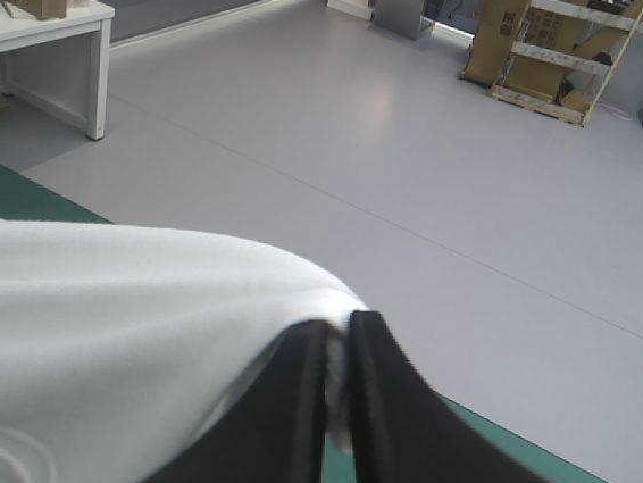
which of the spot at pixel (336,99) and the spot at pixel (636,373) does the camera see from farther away spot at pixel (336,99)
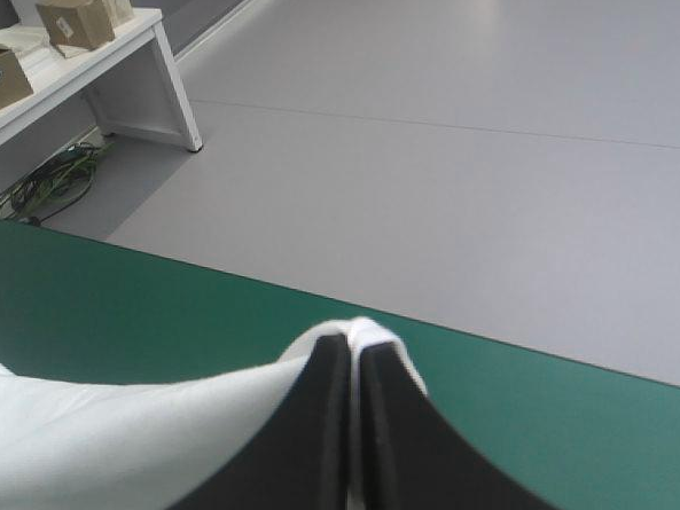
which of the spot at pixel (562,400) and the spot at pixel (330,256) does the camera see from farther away spot at pixel (330,256)
